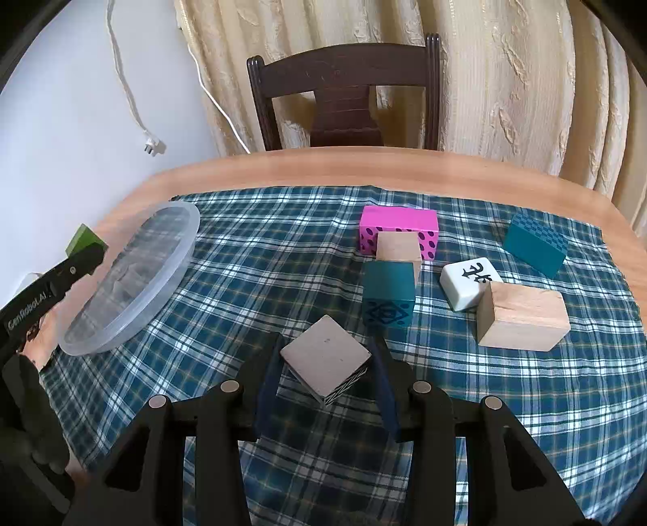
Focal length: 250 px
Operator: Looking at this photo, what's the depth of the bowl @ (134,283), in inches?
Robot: approx. 8.6 inches
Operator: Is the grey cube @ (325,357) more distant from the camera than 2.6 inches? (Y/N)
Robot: Y
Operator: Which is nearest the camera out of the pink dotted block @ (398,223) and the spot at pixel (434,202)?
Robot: the pink dotted block @ (398,223)
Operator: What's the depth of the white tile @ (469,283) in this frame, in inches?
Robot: approx. 5.5 inches
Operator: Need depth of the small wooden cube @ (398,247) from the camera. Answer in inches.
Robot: approx. 6.1 inches
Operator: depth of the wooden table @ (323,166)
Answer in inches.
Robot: approx. 13.2 inches
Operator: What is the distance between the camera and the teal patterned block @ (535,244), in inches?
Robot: approx. 5.8 inches
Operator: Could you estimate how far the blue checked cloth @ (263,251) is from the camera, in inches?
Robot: approx. 8.5 inches
